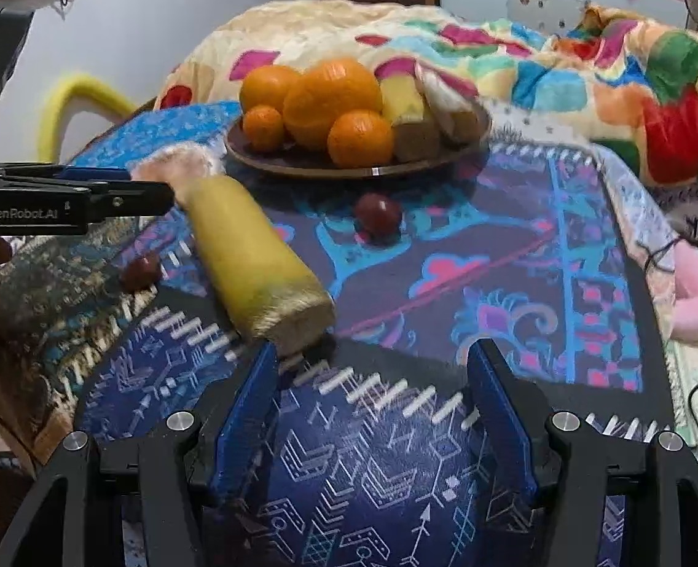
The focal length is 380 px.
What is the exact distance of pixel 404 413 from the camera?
4.83 inches

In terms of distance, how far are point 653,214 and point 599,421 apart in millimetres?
408

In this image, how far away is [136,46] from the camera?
1153 millimetres

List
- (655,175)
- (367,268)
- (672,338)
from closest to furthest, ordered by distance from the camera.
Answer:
1. (367,268)
2. (672,338)
3. (655,175)

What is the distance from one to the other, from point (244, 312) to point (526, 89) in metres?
0.530

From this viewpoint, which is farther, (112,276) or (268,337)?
(112,276)

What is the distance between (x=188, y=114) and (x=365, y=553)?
426 mm

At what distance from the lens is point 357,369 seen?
0.449 feet

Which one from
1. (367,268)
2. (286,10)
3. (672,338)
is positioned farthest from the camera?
(286,10)

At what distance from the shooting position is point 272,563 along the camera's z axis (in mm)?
93

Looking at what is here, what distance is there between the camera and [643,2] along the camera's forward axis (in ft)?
3.485

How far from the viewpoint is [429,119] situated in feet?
0.652

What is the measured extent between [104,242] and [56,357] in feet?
0.309

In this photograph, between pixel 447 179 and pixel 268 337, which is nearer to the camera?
pixel 268 337

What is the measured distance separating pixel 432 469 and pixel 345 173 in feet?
0.476

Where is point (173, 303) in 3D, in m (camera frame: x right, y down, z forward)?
(-0.082, 0.010, 0.166)

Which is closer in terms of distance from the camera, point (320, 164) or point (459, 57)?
point (320, 164)

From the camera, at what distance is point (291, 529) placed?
100mm

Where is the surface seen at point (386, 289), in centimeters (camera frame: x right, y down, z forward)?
(1.6, 0.2, 16.4)

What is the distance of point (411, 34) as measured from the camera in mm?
679

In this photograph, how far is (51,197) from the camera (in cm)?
11.7

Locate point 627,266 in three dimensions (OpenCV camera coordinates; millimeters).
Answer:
(140, -6, 155)

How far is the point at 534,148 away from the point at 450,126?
0.312 feet
